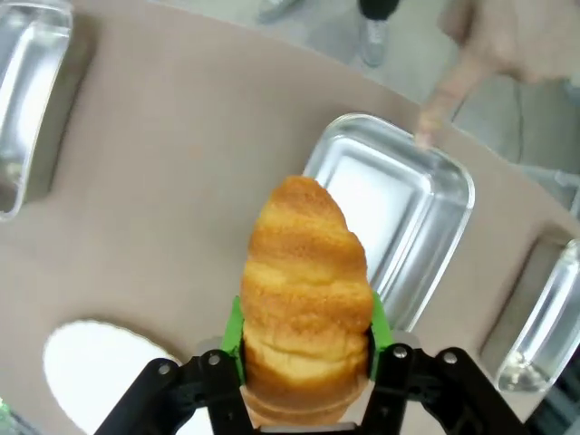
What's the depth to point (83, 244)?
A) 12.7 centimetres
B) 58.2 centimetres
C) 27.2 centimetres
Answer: C
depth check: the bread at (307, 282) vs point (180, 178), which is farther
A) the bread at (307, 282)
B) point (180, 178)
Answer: B
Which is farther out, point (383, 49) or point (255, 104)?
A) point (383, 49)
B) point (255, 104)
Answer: A
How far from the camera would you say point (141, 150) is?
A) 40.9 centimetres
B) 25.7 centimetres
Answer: B
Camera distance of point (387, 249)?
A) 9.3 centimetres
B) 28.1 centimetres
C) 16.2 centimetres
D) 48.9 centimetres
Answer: B
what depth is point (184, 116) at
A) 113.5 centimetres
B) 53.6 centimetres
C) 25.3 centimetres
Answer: C
